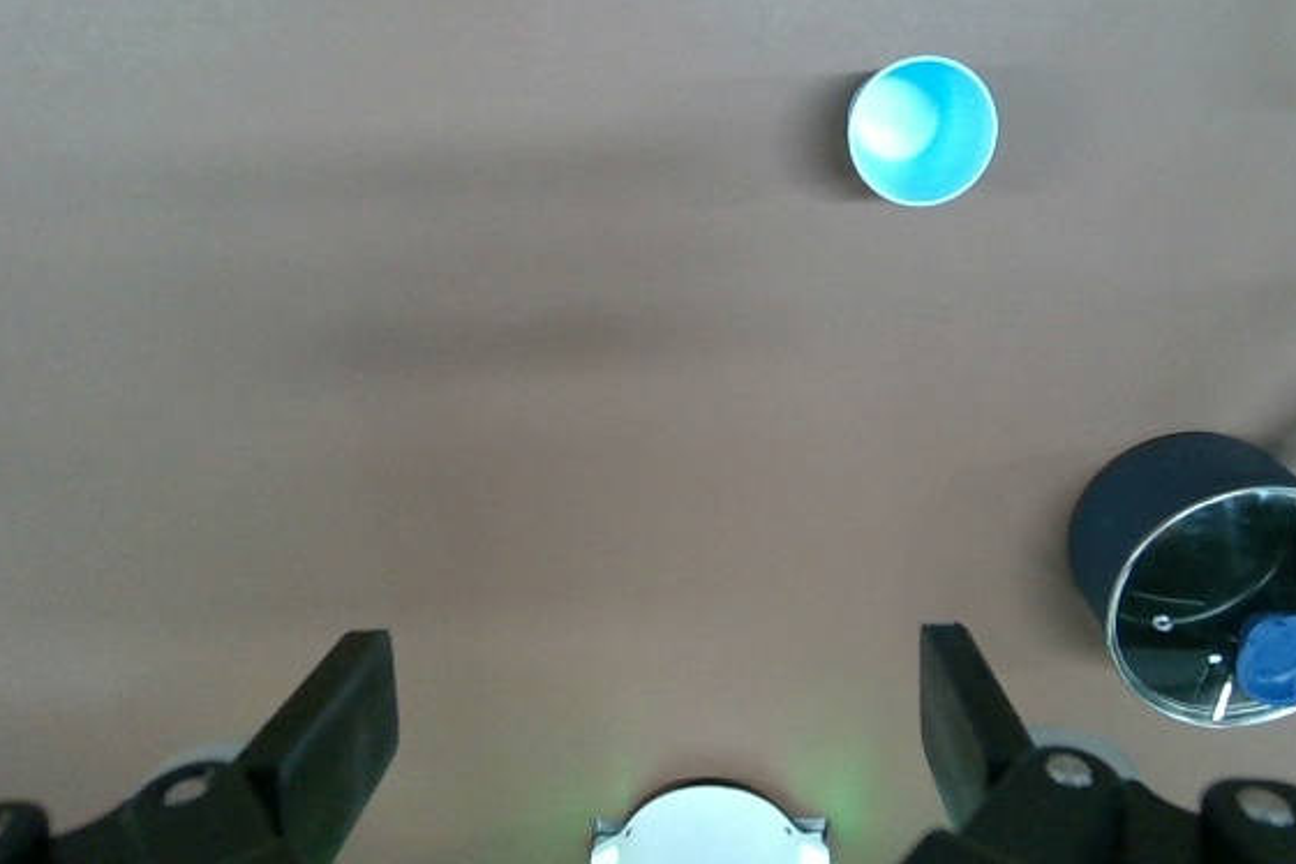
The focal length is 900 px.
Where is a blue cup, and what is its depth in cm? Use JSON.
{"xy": [922, 118], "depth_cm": 52.7}
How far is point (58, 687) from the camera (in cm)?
66.5
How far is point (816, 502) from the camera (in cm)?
61.5
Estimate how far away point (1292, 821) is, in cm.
9.2
